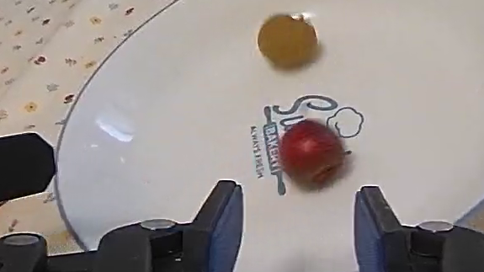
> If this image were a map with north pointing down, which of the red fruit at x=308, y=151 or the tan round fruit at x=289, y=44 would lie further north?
The red fruit
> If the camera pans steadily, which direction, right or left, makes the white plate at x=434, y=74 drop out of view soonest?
Left
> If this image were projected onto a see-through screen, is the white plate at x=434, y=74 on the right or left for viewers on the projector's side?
Right
